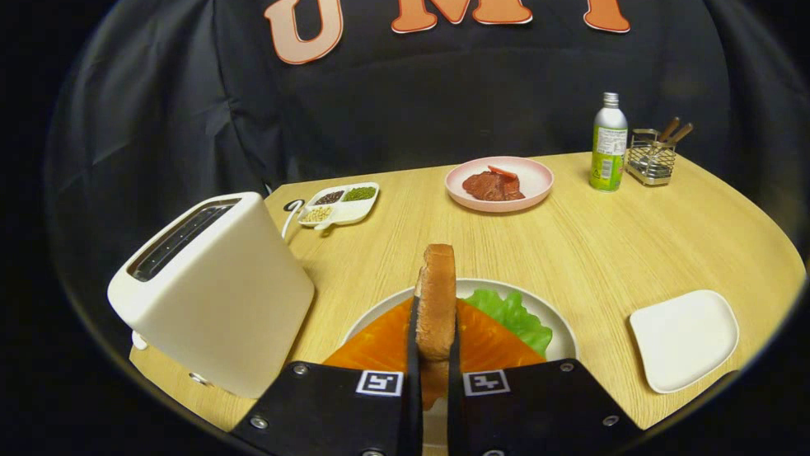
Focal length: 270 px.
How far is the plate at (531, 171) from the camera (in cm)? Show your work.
Physical span ~ 21.1 cm
Edges: (446, 184), (552, 184)
Span in the image = 552 - 446 = 106 px
Distance = focal length * physical span / span in the image = 270 * 21.1 / 106 = 53.7 cm
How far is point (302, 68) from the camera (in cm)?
70.5
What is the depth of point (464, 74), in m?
0.66
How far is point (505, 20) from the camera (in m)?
0.55
